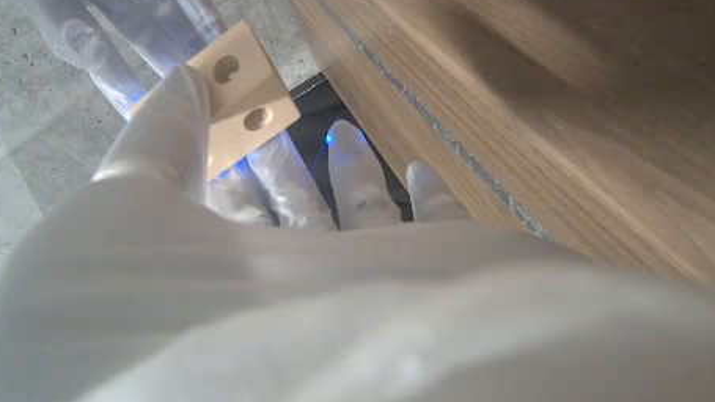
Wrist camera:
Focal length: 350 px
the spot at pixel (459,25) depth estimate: 22.6 cm.
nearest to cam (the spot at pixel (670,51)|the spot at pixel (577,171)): The spot at pixel (670,51).
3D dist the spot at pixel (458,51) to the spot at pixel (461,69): 1.3 cm.
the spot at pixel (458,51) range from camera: 24.2 cm.
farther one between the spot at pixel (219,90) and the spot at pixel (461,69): The spot at pixel (461,69).
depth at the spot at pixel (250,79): 13.8 cm.
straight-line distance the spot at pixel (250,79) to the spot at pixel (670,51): 14.2 cm.
